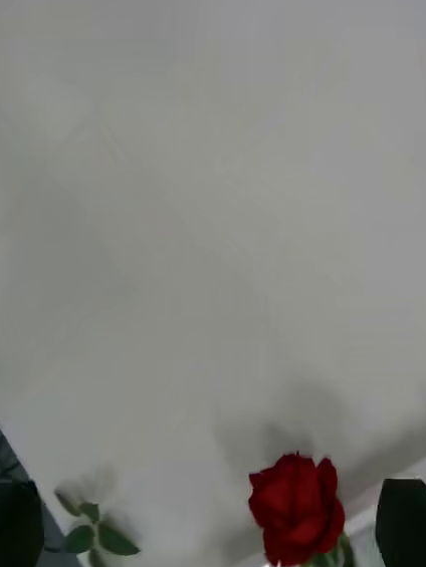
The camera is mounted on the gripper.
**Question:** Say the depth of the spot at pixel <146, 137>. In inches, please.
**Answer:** 16.8 inches from the camera.

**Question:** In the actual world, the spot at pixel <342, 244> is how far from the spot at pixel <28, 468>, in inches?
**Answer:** About 18.1 inches.

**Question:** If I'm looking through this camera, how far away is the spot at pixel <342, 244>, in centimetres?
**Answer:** Depth: 37.6 centimetres.

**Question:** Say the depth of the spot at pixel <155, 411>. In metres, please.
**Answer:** Its depth is about 0.432 metres.

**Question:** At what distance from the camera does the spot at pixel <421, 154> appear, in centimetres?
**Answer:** Approximately 35.7 centimetres.

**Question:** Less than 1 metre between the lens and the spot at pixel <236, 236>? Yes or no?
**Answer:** yes

